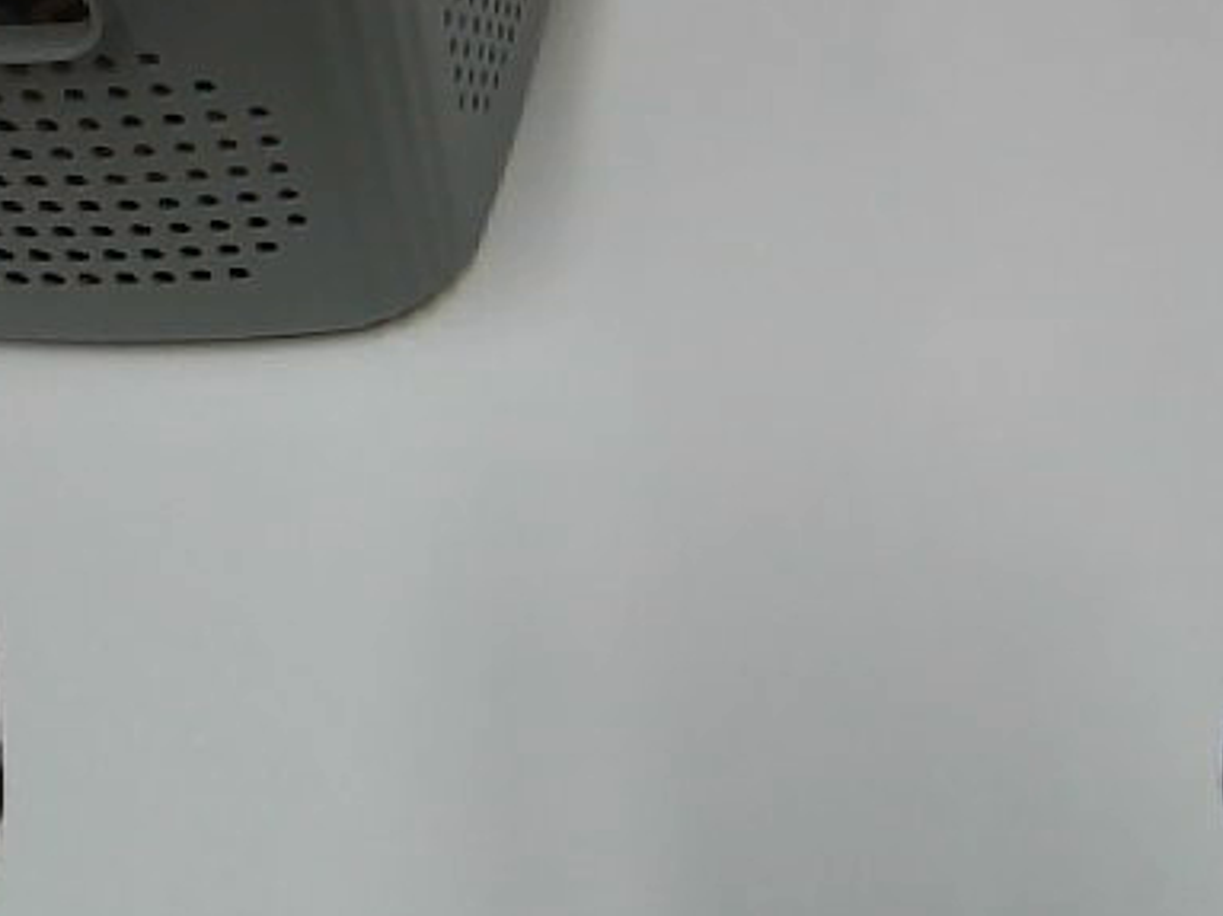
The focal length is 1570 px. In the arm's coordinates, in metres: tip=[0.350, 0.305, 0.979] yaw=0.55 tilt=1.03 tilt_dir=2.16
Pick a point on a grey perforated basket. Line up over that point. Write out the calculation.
Grey perforated basket: pixel (209, 59)
Where the gripper would land: below the image
Error right in the image ≈ -0.100 m
Error up in the image ≈ 0.216 m
Image right, in the arm's axes = (cos(yaw), sin(yaw)) = (cos(0.55), sin(0.55)) = (0.853, 0.523)
Image up, in the arm's axes = (-sin(yaw), cos(yaw)) = (-0.523, 0.853)
Move = error right · image right + error up · image up = -0.100 · (0.853, 0.523) + 0.216 · (-0.523, 0.853) = (-0.198, 0.132) m
New position = tip + move = (0.350, 0.305) + (-0.198, 0.132) = (0.152, 0.437) m
Length of the move = √((-0.198)² + 0.132²) = 0.238 m
Lined up before the move (within 0.02 m)? 0.238 ≥ 0.02, so no
